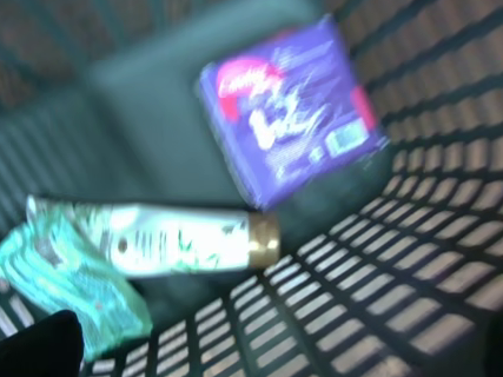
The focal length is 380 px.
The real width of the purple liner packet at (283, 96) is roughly 12.4 cm.
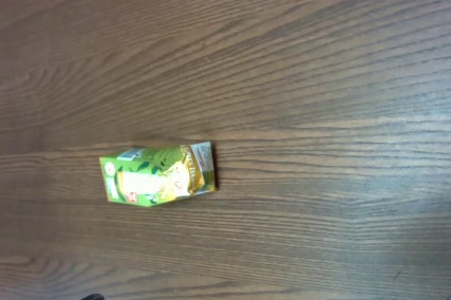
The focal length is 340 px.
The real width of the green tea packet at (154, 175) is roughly 6.3 cm.
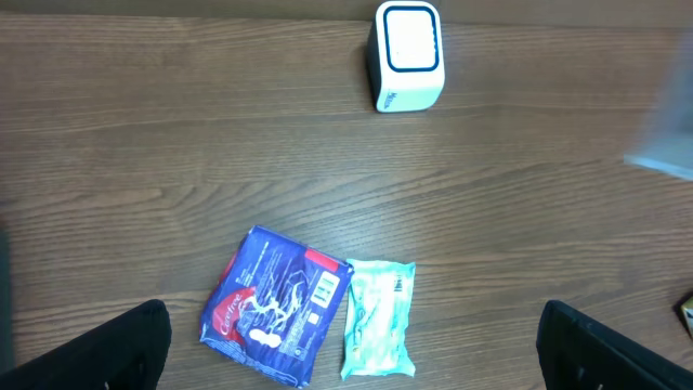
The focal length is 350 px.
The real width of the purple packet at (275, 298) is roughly 11.7 cm.
